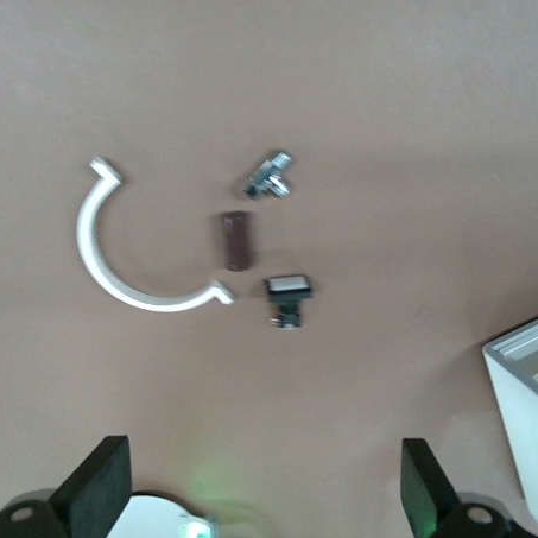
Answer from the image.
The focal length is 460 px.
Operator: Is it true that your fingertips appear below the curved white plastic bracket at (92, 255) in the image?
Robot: yes
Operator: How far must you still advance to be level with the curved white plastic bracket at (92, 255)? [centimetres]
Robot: 32 cm
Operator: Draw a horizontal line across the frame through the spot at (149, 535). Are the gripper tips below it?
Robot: no
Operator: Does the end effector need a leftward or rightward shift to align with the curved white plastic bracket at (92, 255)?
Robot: left
